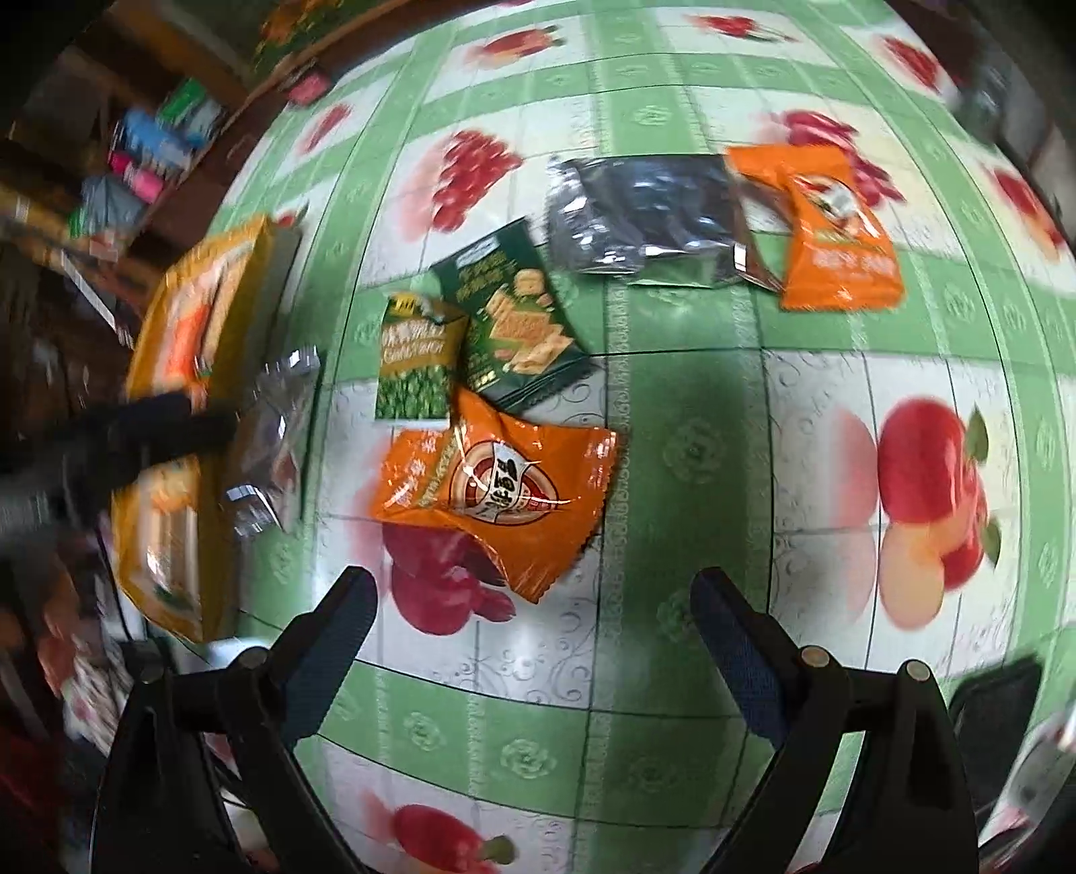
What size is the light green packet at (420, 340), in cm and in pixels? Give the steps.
Real size ≈ 4.9 cm
Edge pixels: (404, 419), (429, 298)
Size in pixels = √((429 − 404)² + (419 − 298)²) = 124 px
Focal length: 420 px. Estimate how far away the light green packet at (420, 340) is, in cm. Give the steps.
Depth = focal length × real size / size in pixels = 420 × 4.9 / 124 = 16.6 cm
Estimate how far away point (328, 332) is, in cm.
20.8
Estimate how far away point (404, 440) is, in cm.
16.0
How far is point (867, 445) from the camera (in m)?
0.116
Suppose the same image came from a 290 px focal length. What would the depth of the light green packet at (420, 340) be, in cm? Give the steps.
Depth = focal length × real size / size in pixels = 290 × 4.9 / 124 = 11.5 cm
